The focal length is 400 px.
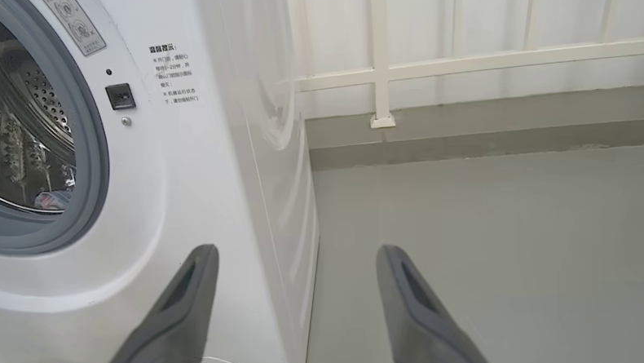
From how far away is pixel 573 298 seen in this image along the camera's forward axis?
642 mm

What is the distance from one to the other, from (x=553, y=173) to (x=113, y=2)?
0.95 m

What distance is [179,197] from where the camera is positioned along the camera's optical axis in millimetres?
358

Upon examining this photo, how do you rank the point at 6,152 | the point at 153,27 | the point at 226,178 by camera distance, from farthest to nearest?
the point at 6,152, the point at 226,178, the point at 153,27

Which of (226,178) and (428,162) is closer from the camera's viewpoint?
(226,178)

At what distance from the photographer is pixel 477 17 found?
1030 millimetres

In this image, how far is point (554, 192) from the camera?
0.88 meters

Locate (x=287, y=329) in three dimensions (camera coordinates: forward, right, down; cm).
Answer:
(47.6, -4.1, 17.8)

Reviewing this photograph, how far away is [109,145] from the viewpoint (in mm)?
356

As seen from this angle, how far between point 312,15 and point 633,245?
2.722ft

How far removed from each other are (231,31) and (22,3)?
168 mm

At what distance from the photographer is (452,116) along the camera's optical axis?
44.99 inches

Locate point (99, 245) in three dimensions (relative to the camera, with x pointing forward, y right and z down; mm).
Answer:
(417, -244, 69)

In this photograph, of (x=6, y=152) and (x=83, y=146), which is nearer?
(x=83, y=146)

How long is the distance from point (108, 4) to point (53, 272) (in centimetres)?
33.1

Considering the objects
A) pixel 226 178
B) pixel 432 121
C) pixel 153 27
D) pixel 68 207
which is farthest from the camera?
pixel 432 121

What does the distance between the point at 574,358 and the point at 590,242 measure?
0.868 feet

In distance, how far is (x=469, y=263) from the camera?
735 millimetres

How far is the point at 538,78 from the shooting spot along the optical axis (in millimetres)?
1146

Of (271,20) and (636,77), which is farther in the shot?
(636,77)

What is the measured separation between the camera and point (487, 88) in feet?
3.82

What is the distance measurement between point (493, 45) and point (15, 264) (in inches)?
43.62

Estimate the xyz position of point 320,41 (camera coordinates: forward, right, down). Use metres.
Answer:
(1.059, -0.003, -0.368)
